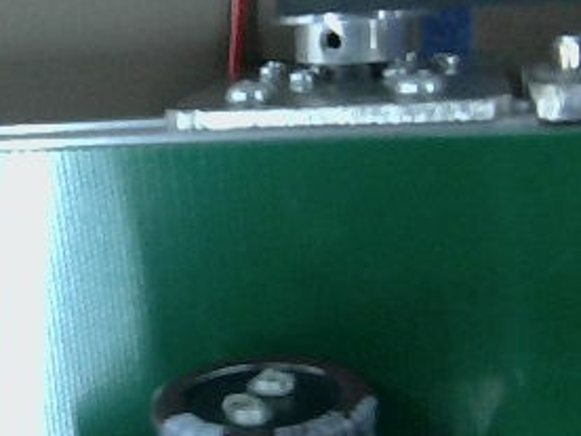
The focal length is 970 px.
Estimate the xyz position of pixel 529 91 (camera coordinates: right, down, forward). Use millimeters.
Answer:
(34, -18, 145)

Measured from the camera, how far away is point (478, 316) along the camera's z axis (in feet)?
0.485

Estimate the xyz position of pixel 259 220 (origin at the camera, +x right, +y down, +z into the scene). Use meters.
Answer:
(-0.005, 0.000, 0.150)

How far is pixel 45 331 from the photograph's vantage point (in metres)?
0.158

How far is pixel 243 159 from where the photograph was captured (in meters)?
0.147

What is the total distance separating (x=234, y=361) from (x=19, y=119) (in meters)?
0.096

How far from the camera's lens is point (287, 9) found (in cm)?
16.5

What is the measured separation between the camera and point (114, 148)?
148 mm

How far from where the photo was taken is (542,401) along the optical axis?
0.489 ft

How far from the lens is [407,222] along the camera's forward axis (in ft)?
0.481

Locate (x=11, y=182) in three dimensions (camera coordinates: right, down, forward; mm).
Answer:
(-45, -6, 152)

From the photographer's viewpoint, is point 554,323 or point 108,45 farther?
point 108,45

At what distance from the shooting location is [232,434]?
0.424ft

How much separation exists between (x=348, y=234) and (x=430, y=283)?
0.55 inches

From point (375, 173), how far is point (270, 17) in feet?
0.229

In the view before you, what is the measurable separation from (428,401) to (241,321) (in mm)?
31

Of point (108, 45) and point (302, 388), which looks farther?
point (108, 45)

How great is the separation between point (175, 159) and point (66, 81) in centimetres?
7.7

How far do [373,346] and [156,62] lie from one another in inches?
3.53

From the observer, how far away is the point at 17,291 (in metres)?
0.157
